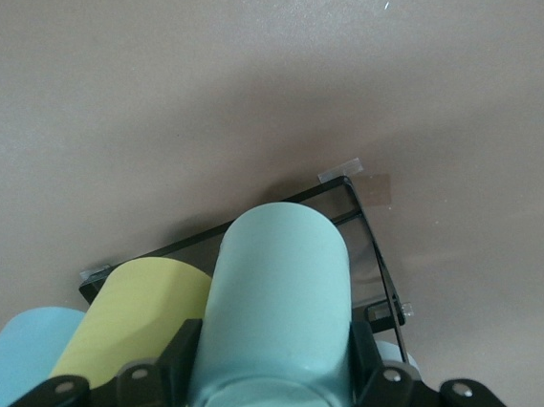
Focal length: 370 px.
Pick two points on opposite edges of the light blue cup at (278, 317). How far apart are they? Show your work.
Physical size ≈ 5.9 cm
Opposite edges: (205, 317), (350, 317)
Size in pixels = 350 - 205 = 145 px
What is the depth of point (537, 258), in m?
0.278
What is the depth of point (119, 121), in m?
0.245
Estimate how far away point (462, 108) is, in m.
0.236
